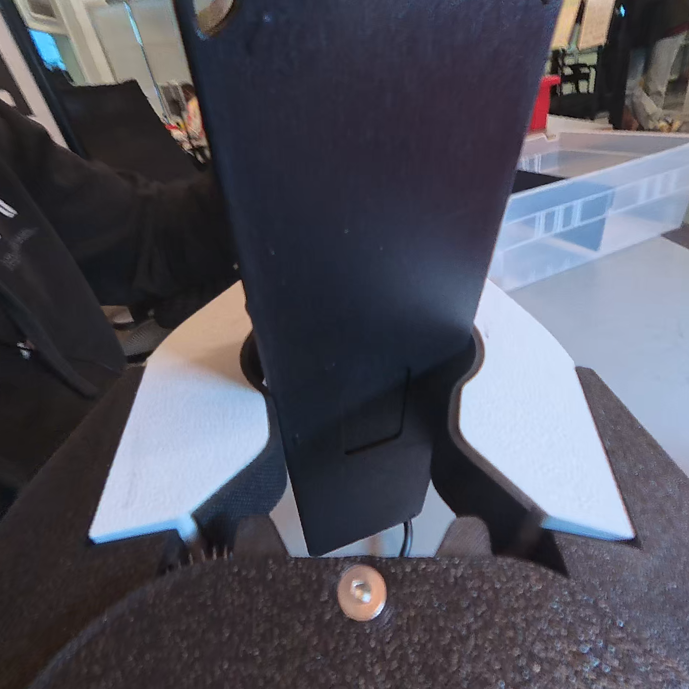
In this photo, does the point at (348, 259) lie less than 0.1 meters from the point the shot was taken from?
yes
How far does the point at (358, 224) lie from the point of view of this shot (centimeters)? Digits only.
6.2
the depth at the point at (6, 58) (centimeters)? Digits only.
57.7
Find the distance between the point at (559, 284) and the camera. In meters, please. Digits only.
0.398
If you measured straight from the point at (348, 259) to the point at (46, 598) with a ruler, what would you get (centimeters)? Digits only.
6.1
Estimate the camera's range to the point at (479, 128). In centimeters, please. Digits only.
5.6
